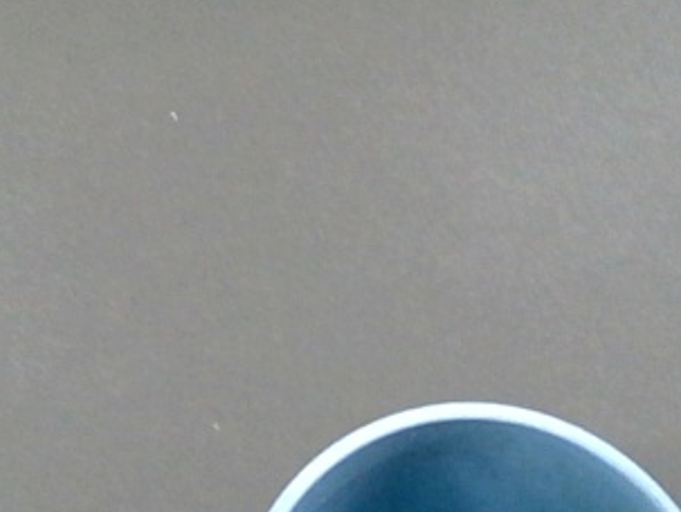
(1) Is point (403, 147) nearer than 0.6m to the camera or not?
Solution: Yep
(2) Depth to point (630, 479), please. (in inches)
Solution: 6.0in
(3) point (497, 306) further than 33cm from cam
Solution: Nope
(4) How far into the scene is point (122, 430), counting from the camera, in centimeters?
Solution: 23.0cm
